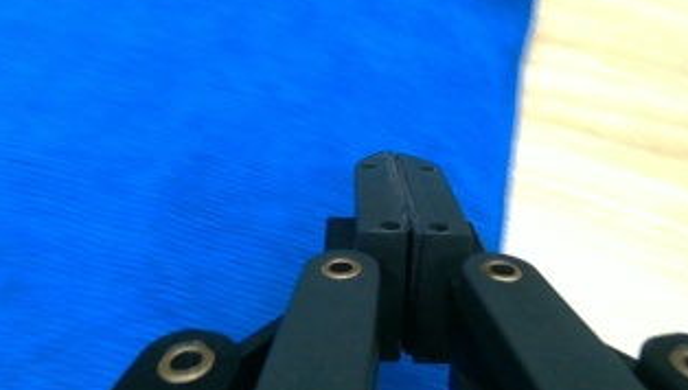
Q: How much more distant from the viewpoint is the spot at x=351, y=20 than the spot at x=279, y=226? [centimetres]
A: 3.8 centimeters.
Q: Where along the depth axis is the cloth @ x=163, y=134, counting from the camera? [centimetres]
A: 15.6 centimeters.
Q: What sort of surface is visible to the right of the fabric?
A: It is a pale surface with a light wood grain look.
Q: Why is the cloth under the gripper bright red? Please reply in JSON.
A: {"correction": "The cloth is not red; it is bright blue."}
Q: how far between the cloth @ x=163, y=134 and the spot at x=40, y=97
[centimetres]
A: 4.5 centimeters.
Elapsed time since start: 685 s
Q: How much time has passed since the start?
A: 685 seconds have passed since the start.
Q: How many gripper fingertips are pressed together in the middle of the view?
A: There are two fingertips pressed together.
